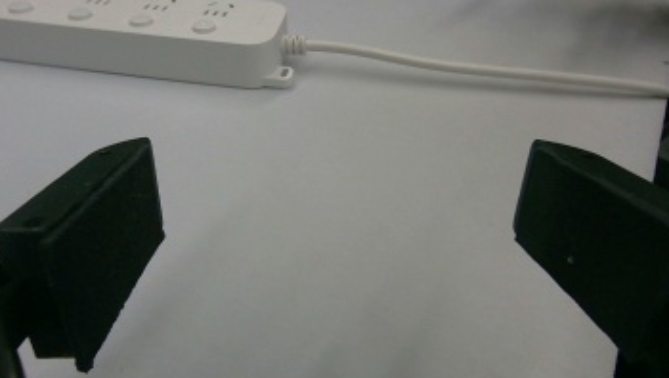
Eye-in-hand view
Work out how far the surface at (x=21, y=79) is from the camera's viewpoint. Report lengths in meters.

0.255

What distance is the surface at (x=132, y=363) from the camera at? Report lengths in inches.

5.5

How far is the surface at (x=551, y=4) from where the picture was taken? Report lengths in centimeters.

39.1

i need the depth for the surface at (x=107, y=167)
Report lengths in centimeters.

7.8

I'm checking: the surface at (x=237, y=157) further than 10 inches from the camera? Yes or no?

No.

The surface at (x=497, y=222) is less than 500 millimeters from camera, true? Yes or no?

Yes.

